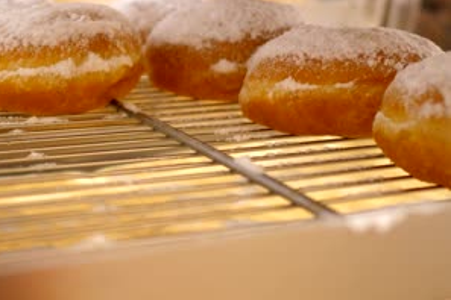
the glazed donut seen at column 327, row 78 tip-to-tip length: 9.6 centimeters.
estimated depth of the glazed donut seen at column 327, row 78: 54.5 centimeters.
